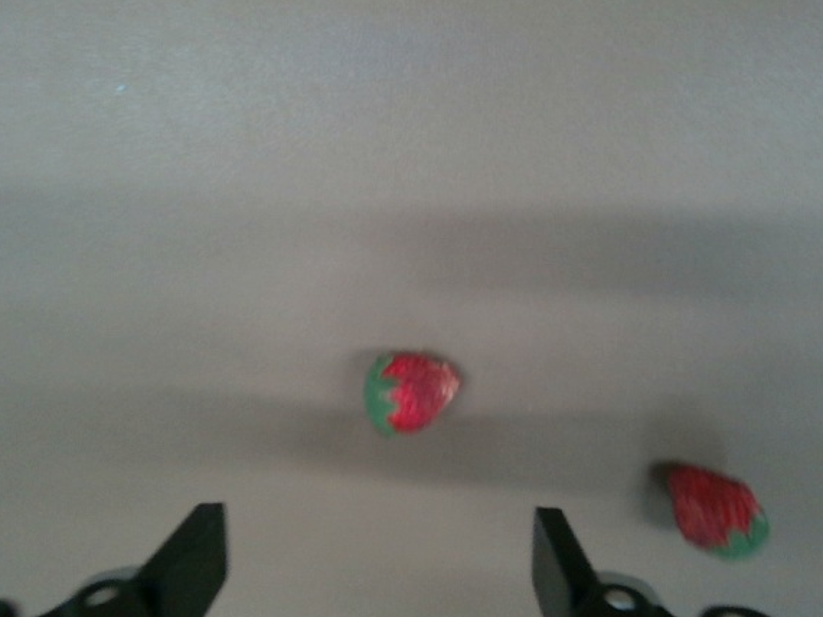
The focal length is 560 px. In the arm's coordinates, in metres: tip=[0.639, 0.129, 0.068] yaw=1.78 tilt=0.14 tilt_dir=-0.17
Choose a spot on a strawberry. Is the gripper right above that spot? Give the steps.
Strawberry: pixel (410, 387)
Spot straight below the gripper: (398, 443)
Error right in the picture ~ 0.005 m
Error up in the picture ~ 0.022 m
Picture right, in the arm's axes = (cos(yaw), sin(yaw)) = (cos(1.78), sin(1.78)) = (-0.208, 0.978)
Picture up, in the arm's axes = (-sin(yaw), cos(yaw)) = (-0.978, -0.208)
Move = error right * picture right + error up * picture up = 0.005 * (-0.208, 0.978) + 0.022 * (-0.978, -0.208) = (-0.023, 0.000) m
New position = tip + move = (0.639, 0.129) + (-0.023, 0.000) = (0.616, 0.129) m
Length of the move = sqrt((-0.023)**2 + 0.000**2) = 0.023 m
Lined up (within 0.02 m)? 0.023 >= 0.02, so no
